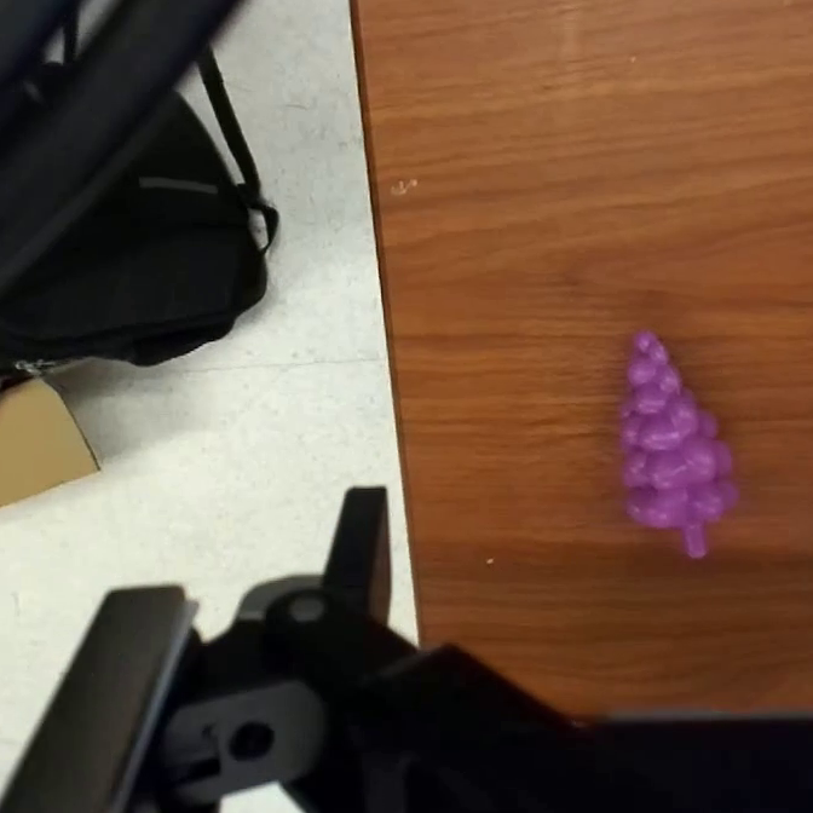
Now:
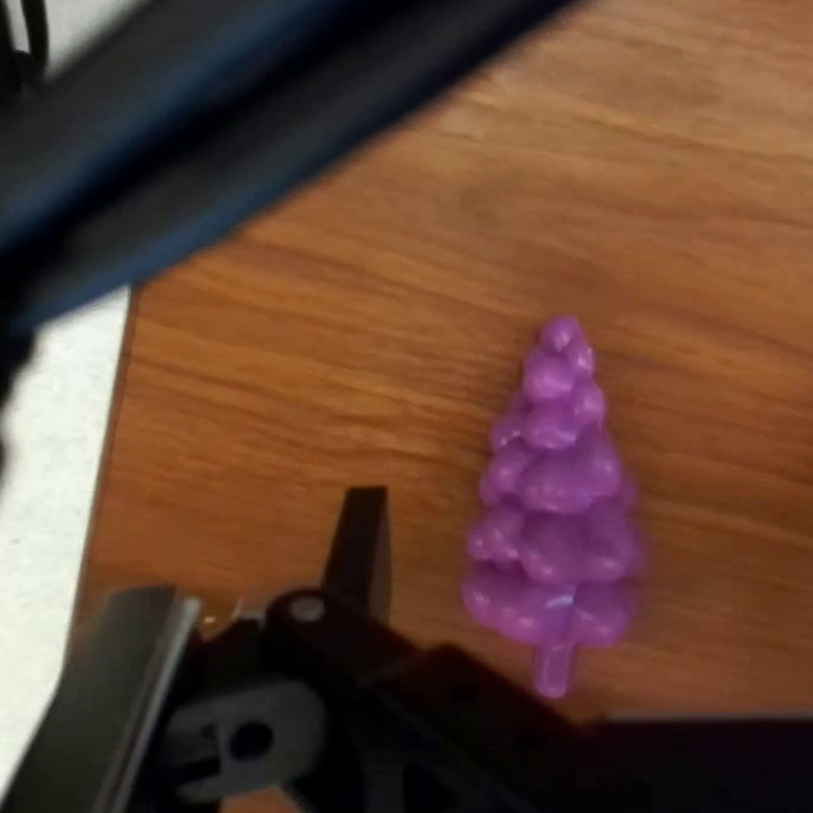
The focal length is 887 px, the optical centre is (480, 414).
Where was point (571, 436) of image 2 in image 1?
[661, 402]
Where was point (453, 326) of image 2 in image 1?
[581, 351]
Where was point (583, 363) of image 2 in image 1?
[660, 356]
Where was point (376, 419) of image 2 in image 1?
[552, 419]
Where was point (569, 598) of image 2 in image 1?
[685, 497]
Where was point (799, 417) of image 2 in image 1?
out of view
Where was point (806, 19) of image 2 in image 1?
[745, 98]
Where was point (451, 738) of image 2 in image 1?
on the gripper
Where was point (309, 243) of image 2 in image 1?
[483, 328]
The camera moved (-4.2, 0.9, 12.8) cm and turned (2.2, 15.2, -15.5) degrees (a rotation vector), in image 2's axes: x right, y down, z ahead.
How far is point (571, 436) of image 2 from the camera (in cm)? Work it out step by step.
Match in image 1: (661, 402)
Lens distortion: small
Corrected for the turn = (661, 402) rotated by (-2.2, -15.2, 15.5) degrees = (418, 452)
Parallax in x = 418 - 571 = -153 px
Pixels from centre = 418 - 480 = -62 px
Depth = (focal length * move right - pixels from centre * move ahead) / parallax = (887 * (-4.2) - (-62) * 12.8) / (-153) = (-3725.4 - (-793.6)) / (-153) = -2931.8 / (-153) = 19.2 cm
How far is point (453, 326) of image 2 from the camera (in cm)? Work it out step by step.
Match in image 1: (581, 351)
Lens distortion: small
Corrected for the turn = (581, 351) rotated by (-2.2, -15.2, 15.5) degrees = (356, 382)
Parallax in x = 356 - 453 = -97 px
Pixels from centre = 356 - 480 = -124 px
Depth = (focal length * move right - pixels from centre * move ahead) / parallax = (887 * (-4.2) - (-124) * 12.8) / (-97) = (-3725.4 - (-1587.2)) / (-97) = -2138.2 / (-97) = 22.0 cm
